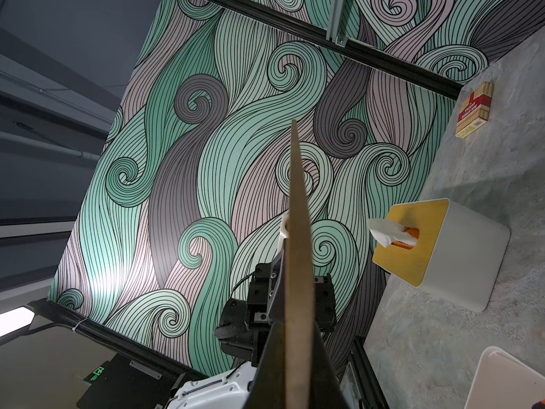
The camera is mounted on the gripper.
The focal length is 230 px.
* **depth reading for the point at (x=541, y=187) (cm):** 26.7
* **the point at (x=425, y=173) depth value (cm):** 65.8
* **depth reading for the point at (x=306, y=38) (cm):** 69.4
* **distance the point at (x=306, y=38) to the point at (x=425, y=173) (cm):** 53.0
